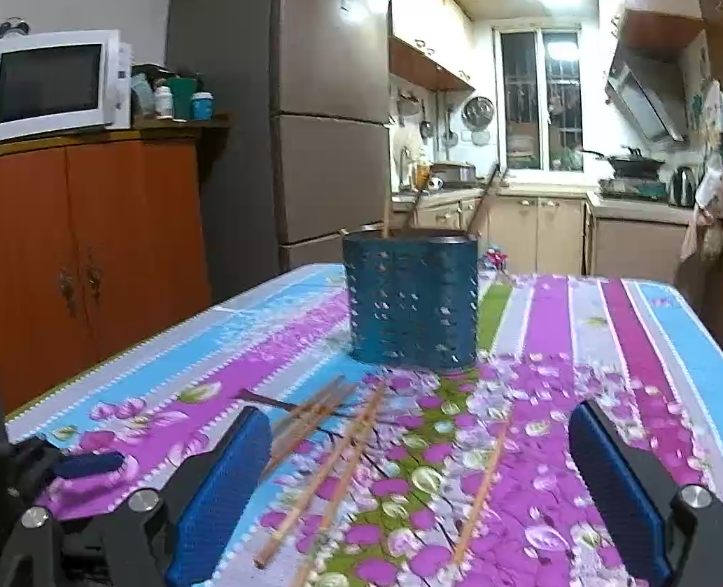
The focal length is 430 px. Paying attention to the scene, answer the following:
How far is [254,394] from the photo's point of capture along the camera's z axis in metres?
0.425

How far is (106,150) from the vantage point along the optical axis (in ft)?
2.807

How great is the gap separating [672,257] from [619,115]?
6.940 ft

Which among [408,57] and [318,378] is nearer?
[318,378]

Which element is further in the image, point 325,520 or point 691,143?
point 691,143

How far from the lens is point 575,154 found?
3202 mm

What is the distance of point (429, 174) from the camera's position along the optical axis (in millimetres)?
3057

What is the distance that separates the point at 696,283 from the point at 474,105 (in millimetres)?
2577

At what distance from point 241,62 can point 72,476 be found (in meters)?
1.148

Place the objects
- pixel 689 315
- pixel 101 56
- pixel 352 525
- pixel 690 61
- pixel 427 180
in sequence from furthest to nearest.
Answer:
pixel 427 180, pixel 690 61, pixel 101 56, pixel 689 315, pixel 352 525

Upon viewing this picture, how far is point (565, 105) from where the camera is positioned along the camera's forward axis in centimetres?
313.4

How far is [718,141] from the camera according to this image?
1053 mm

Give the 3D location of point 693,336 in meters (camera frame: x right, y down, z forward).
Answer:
(0.432, 0.056, 0.438)

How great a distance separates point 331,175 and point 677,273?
1.412 meters

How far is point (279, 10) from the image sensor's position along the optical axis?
0.950 meters

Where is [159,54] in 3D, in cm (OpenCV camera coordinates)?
(-76.2, -85.4, 126.3)

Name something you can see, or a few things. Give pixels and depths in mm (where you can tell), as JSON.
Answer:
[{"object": "white microwave", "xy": [50, 87]}, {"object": "tall refrigerator", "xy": [306, 82], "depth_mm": 1076}, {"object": "orange cabinet", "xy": [61, 251], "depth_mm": 790}]

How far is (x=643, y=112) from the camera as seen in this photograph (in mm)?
2035
